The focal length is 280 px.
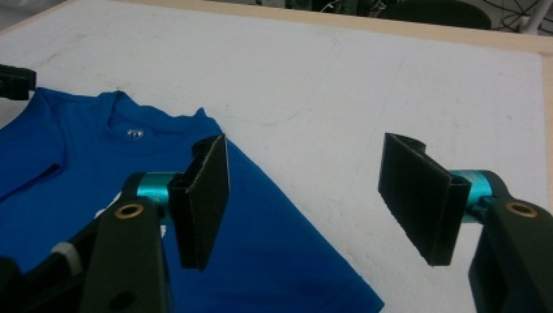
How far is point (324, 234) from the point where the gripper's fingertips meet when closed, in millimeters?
94

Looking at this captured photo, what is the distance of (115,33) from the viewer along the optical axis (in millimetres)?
458

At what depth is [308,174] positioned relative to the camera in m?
0.23

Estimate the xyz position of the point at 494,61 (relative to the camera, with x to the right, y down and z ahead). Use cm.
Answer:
(22.4, -9.6, 28.8)

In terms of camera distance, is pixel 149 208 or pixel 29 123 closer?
pixel 149 208

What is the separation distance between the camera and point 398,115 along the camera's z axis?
255 mm

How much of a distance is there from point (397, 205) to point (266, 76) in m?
0.26

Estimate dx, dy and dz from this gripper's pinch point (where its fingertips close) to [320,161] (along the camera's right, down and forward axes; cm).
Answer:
(2.7, -0.2, 12.0)

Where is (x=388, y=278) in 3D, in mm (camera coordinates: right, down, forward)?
(67, 73, 168)

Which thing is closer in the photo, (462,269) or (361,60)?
(462,269)

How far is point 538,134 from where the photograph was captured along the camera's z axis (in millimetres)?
222

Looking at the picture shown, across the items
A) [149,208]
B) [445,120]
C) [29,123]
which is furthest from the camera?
[29,123]

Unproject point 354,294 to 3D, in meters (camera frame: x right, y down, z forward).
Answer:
(0.043, 0.076, 0.156)

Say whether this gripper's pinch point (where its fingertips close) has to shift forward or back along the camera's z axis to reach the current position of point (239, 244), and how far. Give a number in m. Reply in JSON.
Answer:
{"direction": "forward", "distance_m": 0.076}

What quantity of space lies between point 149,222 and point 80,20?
0.62 m

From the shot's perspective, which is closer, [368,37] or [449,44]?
[449,44]

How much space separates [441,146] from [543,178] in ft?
0.22

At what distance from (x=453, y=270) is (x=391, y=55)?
237 mm

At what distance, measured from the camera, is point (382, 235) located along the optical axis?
0.608 ft

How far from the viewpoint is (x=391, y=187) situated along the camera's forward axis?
9.9 cm

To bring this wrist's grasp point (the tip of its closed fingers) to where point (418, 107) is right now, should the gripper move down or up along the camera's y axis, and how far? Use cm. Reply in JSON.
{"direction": "up", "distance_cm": 5.1}

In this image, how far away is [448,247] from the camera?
0.08m

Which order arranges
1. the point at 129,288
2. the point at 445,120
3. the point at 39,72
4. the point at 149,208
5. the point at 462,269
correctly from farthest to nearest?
the point at 39,72 > the point at 445,120 > the point at 462,269 > the point at 149,208 > the point at 129,288

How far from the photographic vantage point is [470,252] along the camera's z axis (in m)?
0.17

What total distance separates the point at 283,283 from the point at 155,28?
443mm

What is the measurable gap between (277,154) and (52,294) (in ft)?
0.64

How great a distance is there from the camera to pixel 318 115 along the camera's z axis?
268 mm
